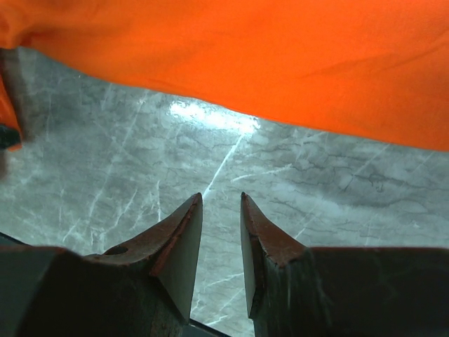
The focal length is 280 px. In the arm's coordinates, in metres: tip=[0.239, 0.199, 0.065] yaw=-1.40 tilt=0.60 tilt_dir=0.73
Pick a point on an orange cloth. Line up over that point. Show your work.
Orange cloth: at (356, 67)
Spot straight below the gripper: (249, 166)
Gap right in the picture ~ 0.060 m
Gap up in the picture ~ 0.068 m
Picture right, in the arm's axes = (cos(yaw), sin(yaw)) = (cos(-1.40), sin(-1.40)) = (0.170, -0.985)
Picture up, in the arm's axes = (-sin(yaw), cos(yaw)) = (0.985, 0.170)
Move = gap right * picture right + gap up * picture up = 0.060 * (0.170, -0.985) + 0.068 * (0.985, 0.170) = (0.077, -0.048) m
Target = tip + move = (0.239, 0.199) + (0.077, -0.048) = (0.316, 0.151) m
Distance to move = sqrt(0.077**2 + (-0.048)**2) = 0.091 m
Lined up before the move (within 0.02 m)? 0.091 >= 0.02, so no
